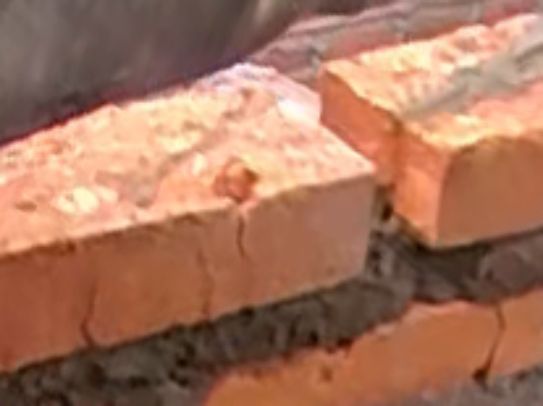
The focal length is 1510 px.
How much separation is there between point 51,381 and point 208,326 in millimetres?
59

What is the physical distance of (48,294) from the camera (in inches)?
18.83

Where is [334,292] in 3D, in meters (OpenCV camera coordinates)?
(0.023, 0.032, 0.555)

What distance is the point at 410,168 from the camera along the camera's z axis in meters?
0.573

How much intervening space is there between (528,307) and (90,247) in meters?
0.212

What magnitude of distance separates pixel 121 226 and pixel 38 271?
0.032 meters

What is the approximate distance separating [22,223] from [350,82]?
0.186 m

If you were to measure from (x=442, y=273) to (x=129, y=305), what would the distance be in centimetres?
14.4

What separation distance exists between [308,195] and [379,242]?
0.057 meters

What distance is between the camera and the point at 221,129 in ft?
1.856

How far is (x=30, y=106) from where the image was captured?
352 millimetres

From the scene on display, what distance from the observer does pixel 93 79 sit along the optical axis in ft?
1.163

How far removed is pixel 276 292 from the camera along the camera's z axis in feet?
1.758

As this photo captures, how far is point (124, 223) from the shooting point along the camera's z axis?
19.31 inches

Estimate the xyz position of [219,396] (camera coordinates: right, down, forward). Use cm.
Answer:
(-1.9, 7.0, 54.3)

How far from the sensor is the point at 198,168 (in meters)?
0.531

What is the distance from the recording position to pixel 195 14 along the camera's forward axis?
1.151ft

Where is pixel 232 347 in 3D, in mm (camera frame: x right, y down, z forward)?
(-14, 51, 536)
